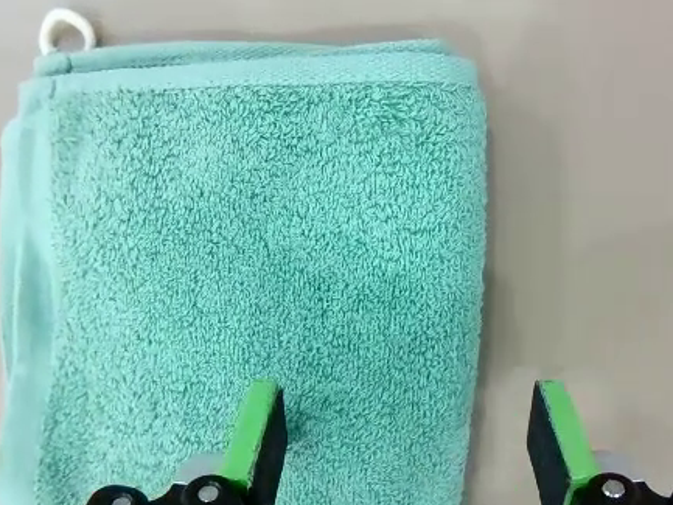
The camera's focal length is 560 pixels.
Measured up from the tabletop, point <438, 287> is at 2 cm.
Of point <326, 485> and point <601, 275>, point <326, 485> is higher.
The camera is 17 cm above the tabletop.
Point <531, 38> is 0 cm above the tabletop.
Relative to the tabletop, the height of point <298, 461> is 2 cm.
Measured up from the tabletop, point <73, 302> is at 2 cm.
